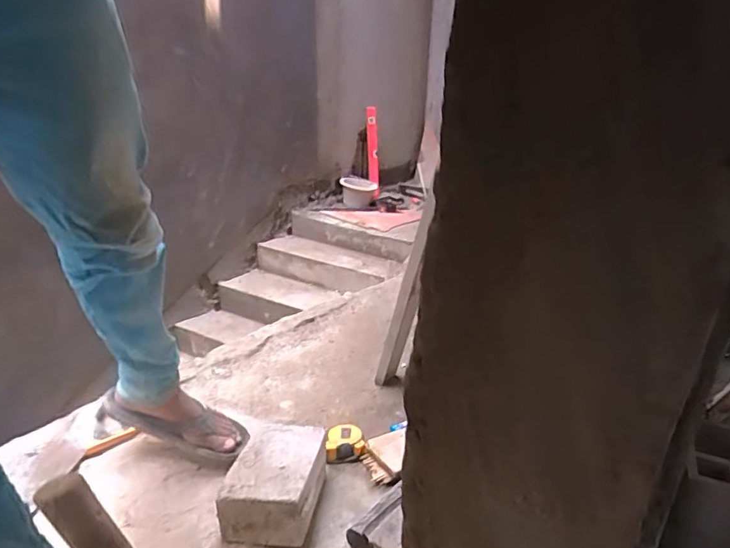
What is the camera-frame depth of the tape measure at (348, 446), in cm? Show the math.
Edge pixels: (325, 444), (365, 444)
Actual span across the line of sight ≈ 8.4 cm
Span in pixels = 365 - 325 = 40 px
Focal length ≈ 500 px
Distance from the camera = focal length * actual span / span in pixels = 500 * 8.4 / 40 = 105.0 cm
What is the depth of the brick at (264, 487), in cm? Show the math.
Edge pixels: (272, 425), (272, 547)
Actual span across the line of sight ≈ 21.6 cm
Span in pixels = 547 - 425 = 122 px
Distance from the camera = focal length * actual span / span in pixels = 500 * 21.6 / 122 = 88.5 cm
